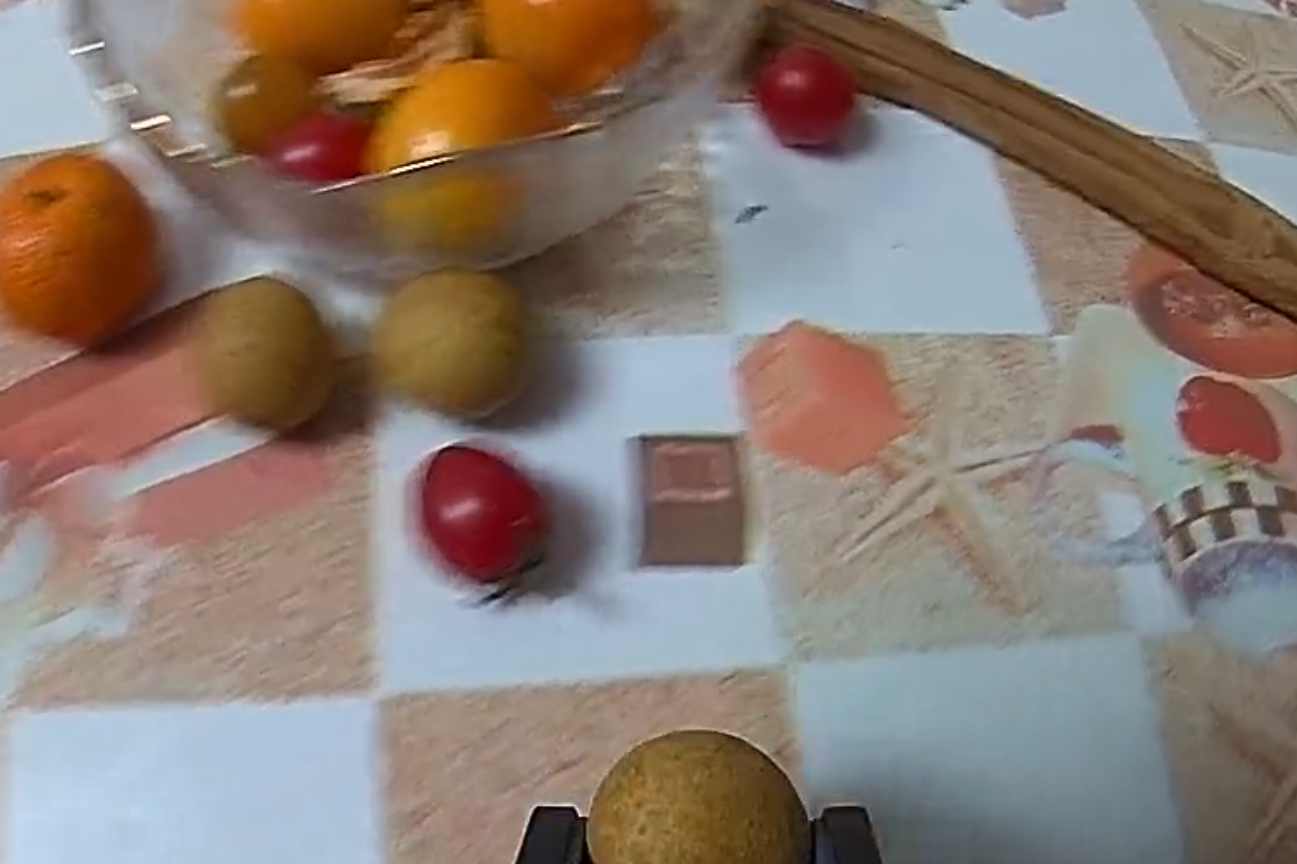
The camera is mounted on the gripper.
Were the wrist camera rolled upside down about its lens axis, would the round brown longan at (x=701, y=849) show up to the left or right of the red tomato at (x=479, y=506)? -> left
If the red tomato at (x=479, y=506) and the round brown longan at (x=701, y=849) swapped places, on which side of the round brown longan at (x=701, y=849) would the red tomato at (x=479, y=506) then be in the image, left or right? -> right
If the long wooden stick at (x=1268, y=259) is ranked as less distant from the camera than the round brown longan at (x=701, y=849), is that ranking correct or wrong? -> wrong
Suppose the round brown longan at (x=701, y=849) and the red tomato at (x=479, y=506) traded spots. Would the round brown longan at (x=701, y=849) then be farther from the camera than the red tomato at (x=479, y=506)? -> yes
